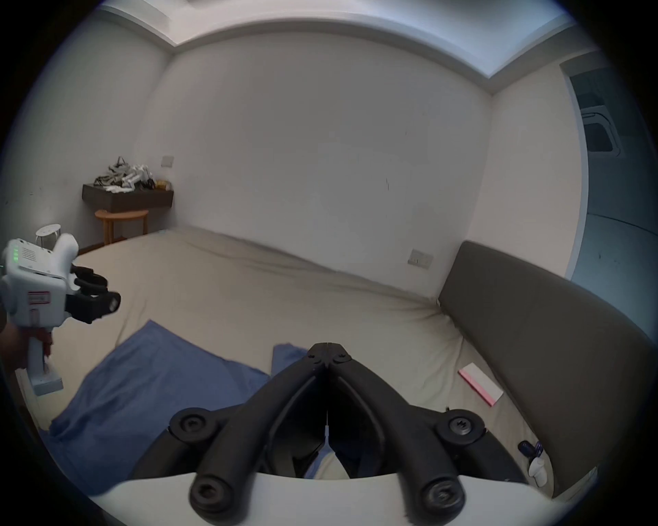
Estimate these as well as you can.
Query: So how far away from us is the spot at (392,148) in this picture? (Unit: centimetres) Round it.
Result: I'd estimate 106 centimetres.
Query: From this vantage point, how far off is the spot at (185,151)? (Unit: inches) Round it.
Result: Close to 44 inches.
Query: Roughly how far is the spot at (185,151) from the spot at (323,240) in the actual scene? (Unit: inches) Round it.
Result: Roughly 54 inches in a straight line.
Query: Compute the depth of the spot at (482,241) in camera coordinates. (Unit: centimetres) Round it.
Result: Roughly 99 centimetres from the viewpoint.
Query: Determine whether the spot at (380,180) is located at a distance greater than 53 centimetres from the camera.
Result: Yep.
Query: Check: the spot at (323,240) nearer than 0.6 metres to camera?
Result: Nope.
